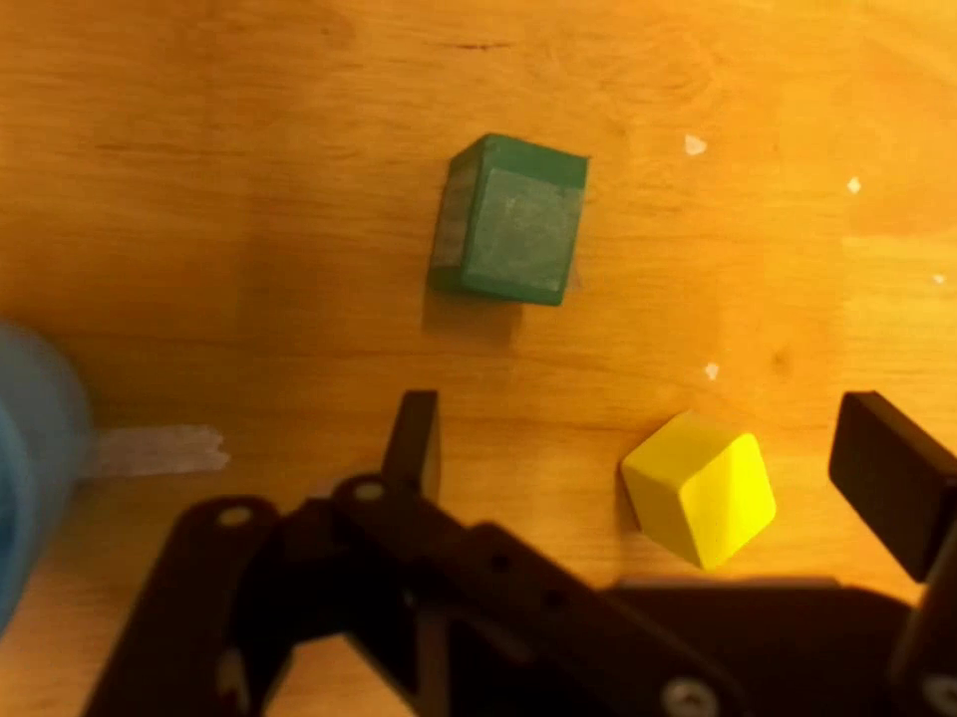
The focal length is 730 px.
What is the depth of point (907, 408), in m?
0.28
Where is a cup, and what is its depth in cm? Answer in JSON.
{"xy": [49, 397], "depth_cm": 16.9}
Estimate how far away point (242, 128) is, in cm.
20.5
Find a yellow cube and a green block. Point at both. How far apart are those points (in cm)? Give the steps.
Yellow cube: pixel (704, 488), depth ≈ 21.8 cm
Green block: pixel (523, 225), depth ≈ 19.1 cm
Gap in the image plane ≈ 9.1 cm
Depth gap = 21.8 − 19.1 = 2.7 cm
Total distance = √(gap in the image plane² + depth gap²) = √(9.1² + 2.7²) = 9.5 cm
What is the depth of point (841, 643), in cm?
8.8
